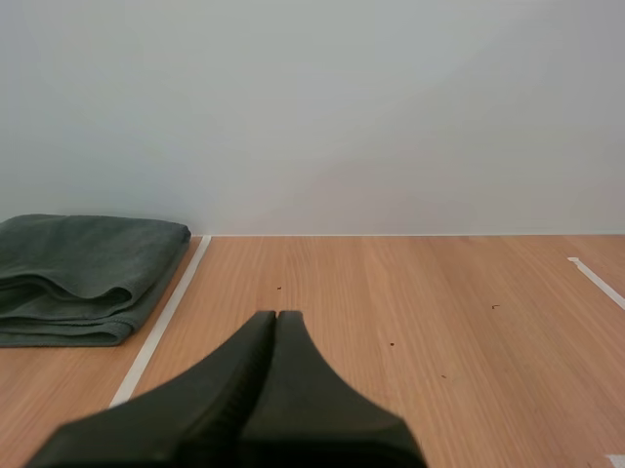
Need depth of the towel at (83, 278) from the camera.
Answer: 349mm
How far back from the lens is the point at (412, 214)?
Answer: 486mm
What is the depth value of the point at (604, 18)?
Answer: 379mm
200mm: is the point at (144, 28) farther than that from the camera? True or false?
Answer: True
